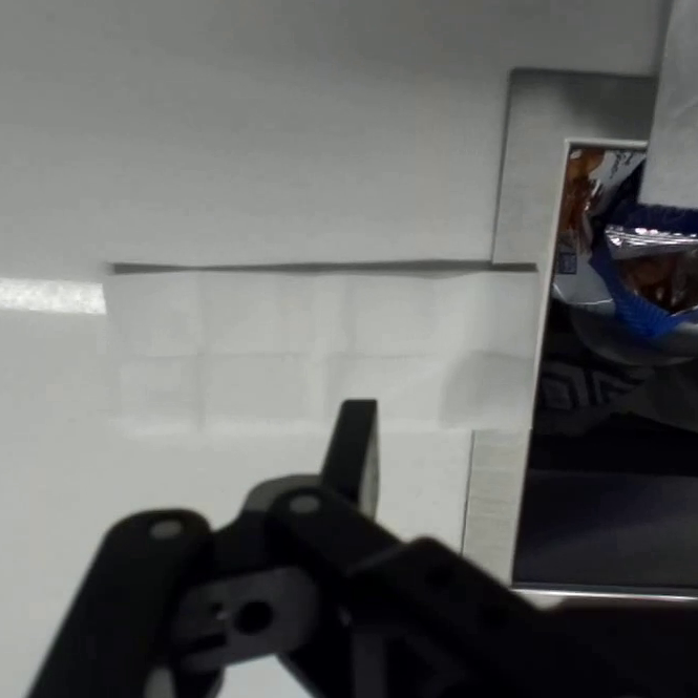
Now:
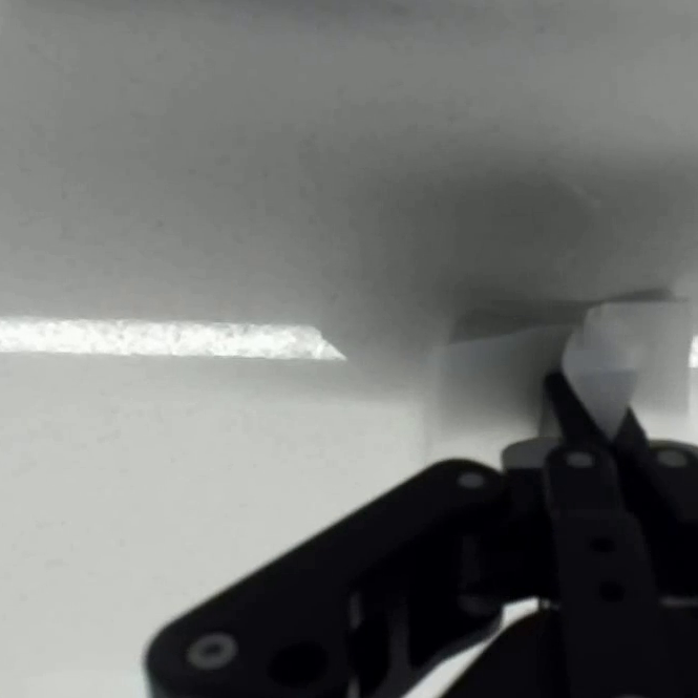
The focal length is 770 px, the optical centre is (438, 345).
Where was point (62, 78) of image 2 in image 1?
out of view
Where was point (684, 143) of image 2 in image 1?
[399, 196]
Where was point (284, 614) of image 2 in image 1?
on the gripper
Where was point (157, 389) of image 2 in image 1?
[38, 355]
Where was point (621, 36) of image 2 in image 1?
[347, 122]
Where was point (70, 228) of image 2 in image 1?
out of view
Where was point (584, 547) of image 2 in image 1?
on the gripper
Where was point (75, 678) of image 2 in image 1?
out of view
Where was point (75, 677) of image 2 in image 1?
out of view
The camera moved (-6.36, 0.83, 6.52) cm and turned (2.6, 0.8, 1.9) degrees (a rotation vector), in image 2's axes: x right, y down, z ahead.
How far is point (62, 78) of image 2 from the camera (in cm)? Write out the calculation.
In image 1: out of view, so can't triangulate
Depth by eye ≈ 14.4 cm
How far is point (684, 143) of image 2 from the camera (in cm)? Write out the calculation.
In image 1: (399, 196)
Lens distortion: small
With the camera's turn undone = (399, 196) rotated by (-2.6, -0.8, -1.9) degrees = (384, 233)
Disparity in x = 384 - 684 = -300 px
Pixels from centre = 384 - 438 = -54 px
Depth = (focal length · move right - pixels from centre · move ahead) / disparity = (770 · (-6.36) - (-54) · 6.52) / (-300) = (-4897.2 - (-352.08)) / (-300) = -4545.12 / (-300) = 15.2 cm
